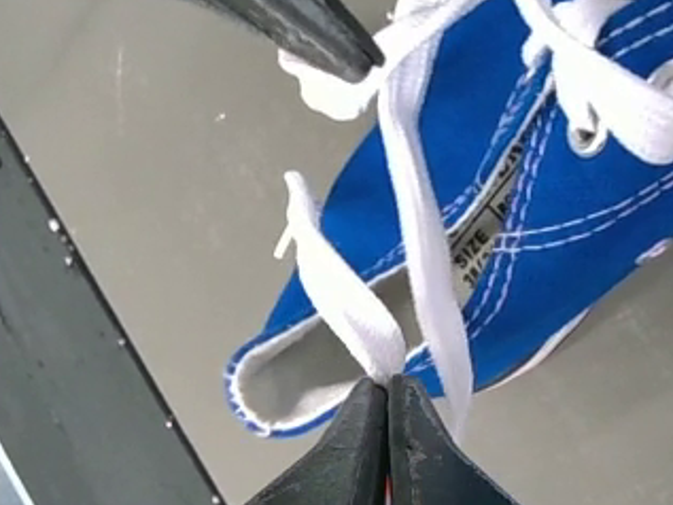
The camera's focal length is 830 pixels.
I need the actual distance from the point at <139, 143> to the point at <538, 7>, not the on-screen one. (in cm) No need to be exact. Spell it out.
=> twenty centimetres
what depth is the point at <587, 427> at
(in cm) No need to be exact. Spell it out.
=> twenty-two centimetres
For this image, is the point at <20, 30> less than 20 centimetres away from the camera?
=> no
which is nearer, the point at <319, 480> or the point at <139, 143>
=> the point at <319, 480>
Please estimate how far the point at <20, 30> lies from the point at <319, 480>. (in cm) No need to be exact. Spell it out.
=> twenty-nine centimetres
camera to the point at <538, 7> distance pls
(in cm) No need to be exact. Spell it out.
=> thirteen centimetres
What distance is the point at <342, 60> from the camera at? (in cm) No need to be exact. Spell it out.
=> twelve centimetres
